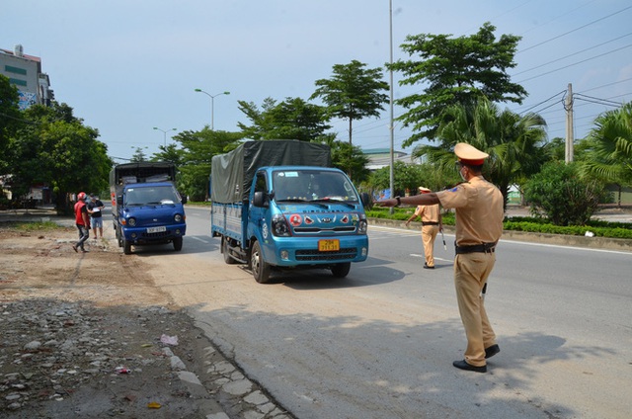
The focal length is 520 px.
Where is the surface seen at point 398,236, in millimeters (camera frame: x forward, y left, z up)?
(19203, -3063, -1009)

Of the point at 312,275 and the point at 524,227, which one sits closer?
the point at 312,275

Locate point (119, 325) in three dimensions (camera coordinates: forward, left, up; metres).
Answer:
(6.42, 2.43, -1.44)

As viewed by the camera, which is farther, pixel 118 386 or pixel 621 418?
pixel 118 386

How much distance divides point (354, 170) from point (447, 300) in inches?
1144

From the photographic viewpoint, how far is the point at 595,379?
4.35 meters

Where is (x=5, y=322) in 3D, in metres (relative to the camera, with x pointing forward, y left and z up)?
(6.20, 3.72, -1.36)

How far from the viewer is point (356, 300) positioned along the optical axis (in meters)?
7.76

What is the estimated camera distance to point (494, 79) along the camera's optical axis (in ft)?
87.1

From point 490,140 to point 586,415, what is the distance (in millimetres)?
18684

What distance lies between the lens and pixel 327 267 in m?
9.28

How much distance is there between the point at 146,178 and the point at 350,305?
15.5 m

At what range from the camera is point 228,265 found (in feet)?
40.1

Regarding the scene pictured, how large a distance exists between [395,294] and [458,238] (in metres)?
3.74

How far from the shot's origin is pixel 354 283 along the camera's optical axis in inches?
368

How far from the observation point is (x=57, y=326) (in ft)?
20.1

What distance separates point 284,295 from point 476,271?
4.29 metres

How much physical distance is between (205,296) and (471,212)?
521 centimetres

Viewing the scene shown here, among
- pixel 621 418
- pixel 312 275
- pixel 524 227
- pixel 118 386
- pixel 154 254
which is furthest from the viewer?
pixel 524 227

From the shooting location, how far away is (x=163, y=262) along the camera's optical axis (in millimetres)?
13328

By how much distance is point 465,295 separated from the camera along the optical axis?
4.61m

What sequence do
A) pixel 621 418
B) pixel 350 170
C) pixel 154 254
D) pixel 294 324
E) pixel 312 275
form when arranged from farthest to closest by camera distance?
pixel 350 170, pixel 154 254, pixel 312 275, pixel 294 324, pixel 621 418

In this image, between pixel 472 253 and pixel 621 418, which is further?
pixel 472 253
